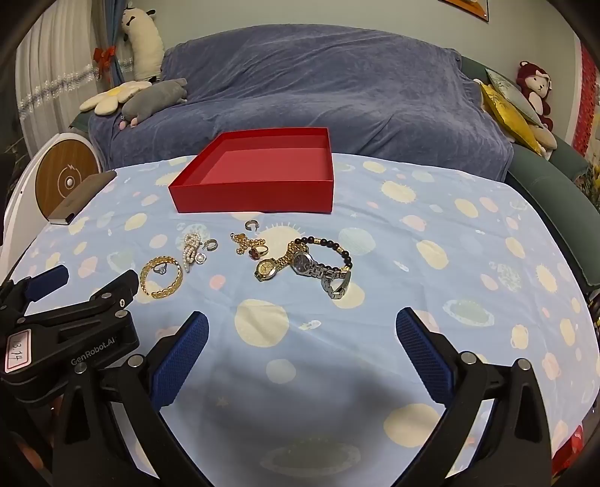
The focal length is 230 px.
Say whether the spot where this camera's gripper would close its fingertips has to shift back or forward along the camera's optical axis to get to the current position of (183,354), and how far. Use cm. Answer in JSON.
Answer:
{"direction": "back", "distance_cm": 5.3}

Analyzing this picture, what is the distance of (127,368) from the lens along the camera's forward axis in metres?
0.053

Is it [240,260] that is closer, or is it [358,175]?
[240,260]

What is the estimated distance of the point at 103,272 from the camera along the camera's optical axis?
23.8 centimetres

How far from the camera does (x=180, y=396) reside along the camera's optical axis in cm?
14.5

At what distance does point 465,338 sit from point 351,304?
0.431ft

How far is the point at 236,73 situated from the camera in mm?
1020

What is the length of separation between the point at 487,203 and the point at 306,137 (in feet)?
1.344

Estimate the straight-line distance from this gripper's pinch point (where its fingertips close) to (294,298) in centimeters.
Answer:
9.5

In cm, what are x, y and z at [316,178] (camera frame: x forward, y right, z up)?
(38.2, 2.8, 10.9)

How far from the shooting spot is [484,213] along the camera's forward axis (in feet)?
1.068

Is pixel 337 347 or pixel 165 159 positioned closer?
pixel 337 347

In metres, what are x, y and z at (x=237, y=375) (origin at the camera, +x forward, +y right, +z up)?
(0.165, -0.052, -0.111)

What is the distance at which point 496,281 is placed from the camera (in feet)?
0.727

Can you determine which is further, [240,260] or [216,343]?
[240,260]

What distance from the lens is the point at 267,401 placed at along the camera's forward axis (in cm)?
15.0

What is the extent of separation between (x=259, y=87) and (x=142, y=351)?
4.162 ft

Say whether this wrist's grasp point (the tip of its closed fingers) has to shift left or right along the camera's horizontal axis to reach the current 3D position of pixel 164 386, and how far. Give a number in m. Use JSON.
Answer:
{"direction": "left", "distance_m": 0.047}

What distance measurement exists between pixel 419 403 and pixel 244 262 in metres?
0.232

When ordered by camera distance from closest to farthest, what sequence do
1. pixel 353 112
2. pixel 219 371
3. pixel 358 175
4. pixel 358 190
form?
pixel 219 371 < pixel 358 190 < pixel 358 175 < pixel 353 112

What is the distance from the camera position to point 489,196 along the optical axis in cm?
36.7

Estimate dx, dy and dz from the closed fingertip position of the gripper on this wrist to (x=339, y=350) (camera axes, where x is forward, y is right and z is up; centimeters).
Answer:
(5.3, 3.2, -5.6)

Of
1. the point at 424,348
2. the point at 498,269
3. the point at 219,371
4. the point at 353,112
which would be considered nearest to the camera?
the point at 424,348

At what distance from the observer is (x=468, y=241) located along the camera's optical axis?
0.276 m

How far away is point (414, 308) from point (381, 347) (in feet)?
0.192

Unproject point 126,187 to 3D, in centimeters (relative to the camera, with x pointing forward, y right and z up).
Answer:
(41.0, -40.1, 12.9)

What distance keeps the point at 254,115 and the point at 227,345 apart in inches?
34.20
